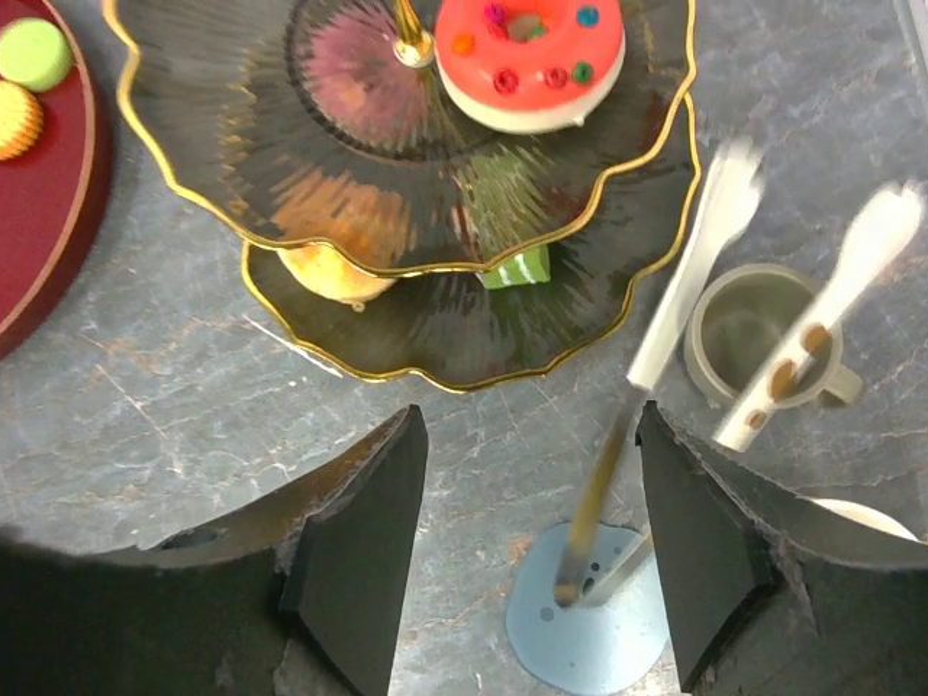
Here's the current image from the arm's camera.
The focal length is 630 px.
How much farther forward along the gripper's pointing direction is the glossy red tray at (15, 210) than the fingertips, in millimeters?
about 218 mm
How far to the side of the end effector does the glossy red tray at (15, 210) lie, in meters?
0.313 m left
